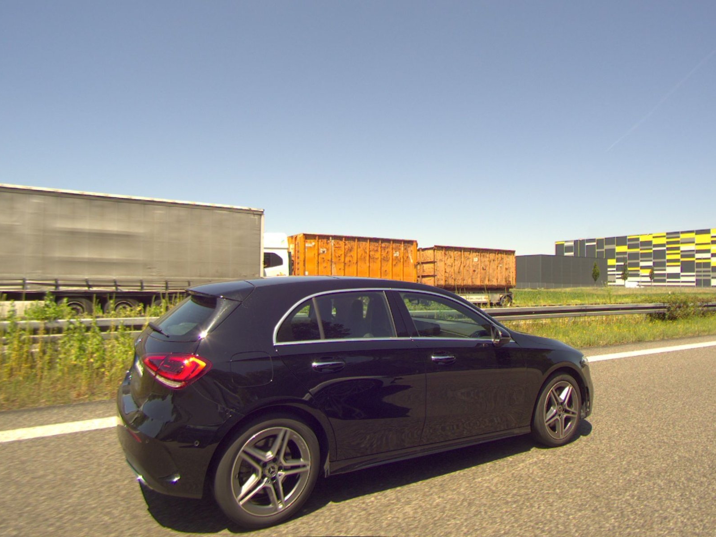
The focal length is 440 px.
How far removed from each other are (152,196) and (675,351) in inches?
576

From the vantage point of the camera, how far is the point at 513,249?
29594 millimetres

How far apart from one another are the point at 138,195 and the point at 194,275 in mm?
3026

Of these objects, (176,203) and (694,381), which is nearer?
(694,381)

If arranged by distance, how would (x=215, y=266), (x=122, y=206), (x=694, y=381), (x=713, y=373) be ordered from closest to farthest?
(x=694, y=381)
(x=713, y=373)
(x=122, y=206)
(x=215, y=266)

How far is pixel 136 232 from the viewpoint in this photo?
13895mm

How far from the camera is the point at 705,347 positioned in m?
9.70

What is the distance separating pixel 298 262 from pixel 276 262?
0.90m

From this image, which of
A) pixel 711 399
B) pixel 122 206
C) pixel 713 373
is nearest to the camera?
pixel 711 399

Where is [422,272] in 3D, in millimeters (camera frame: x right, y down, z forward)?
(3697, 229, 25310)

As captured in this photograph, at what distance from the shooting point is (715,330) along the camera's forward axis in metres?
12.9

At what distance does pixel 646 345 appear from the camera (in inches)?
386

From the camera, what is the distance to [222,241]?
1531cm

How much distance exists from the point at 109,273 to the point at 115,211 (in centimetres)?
186

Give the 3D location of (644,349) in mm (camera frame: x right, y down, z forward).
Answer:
(5981, 1616, 9312)

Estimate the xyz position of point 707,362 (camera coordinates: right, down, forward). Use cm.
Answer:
(629, 162, 807)

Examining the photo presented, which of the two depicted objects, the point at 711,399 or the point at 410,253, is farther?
the point at 410,253

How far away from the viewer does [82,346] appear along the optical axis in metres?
2.94

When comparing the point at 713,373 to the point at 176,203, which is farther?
the point at 176,203

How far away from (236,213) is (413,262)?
1211 cm

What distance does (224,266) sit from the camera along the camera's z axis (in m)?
15.3

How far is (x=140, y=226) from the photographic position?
13942 millimetres

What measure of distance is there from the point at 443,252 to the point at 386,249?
4.71 meters
